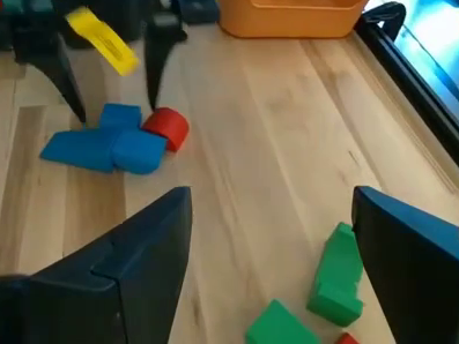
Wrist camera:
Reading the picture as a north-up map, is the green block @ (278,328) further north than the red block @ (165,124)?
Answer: no
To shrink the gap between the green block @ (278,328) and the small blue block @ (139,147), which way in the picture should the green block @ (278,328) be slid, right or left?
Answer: left
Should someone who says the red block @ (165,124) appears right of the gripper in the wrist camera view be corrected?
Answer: yes
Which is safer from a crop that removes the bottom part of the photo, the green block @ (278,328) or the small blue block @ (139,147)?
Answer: the small blue block
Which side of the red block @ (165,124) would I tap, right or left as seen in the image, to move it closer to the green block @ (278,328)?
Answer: left
